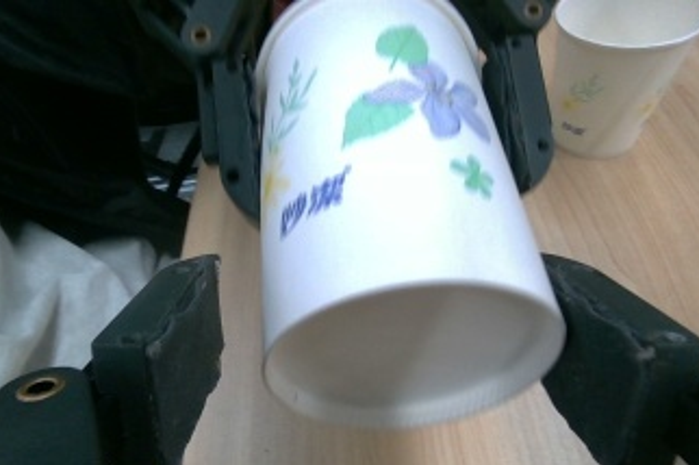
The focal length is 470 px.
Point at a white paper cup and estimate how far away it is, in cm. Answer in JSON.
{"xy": [409, 146], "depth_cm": 8.9}
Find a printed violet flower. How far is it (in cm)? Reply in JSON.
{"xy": [448, 105], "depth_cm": 9.7}
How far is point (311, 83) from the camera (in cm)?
10.6
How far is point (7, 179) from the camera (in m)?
0.274
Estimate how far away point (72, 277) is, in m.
0.276
